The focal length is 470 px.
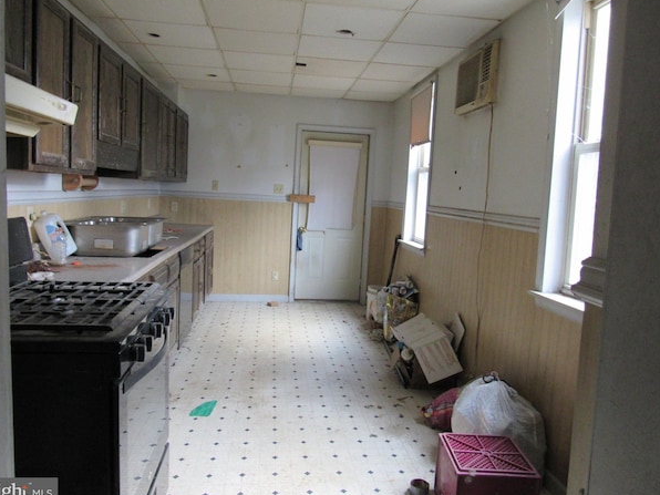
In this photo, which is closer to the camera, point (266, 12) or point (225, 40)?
point (266, 12)

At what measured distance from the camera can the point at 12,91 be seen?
59.6 inches

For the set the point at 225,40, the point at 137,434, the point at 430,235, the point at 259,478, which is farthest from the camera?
the point at 430,235

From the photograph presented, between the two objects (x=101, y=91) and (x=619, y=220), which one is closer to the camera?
(x=619, y=220)

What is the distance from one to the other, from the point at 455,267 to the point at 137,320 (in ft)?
8.55

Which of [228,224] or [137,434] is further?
[228,224]

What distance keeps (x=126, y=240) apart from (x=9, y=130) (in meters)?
1.20

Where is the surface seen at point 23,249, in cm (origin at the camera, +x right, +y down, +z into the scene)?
(-152, 1, 235)

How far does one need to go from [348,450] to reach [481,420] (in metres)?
0.71

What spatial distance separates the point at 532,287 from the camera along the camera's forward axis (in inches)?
98.7

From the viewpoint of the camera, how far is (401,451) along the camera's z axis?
2.56 m

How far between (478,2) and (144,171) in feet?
8.64

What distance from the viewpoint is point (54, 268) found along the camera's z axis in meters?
2.44

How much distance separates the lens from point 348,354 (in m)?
4.04

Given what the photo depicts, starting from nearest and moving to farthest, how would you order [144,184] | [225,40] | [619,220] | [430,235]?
[619,220] → [225,40] → [430,235] → [144,184]

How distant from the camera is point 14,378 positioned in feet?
4.10

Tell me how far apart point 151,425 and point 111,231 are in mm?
1594

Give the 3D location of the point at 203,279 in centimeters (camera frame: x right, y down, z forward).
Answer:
(-122, 31, 456)

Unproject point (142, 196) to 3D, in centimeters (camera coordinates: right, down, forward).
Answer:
(-190, -52, 477)

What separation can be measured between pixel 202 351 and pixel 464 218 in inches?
91.9

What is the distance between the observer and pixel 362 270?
231 inches

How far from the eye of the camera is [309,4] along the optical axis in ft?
8.98

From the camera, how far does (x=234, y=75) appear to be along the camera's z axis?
4.61 meters
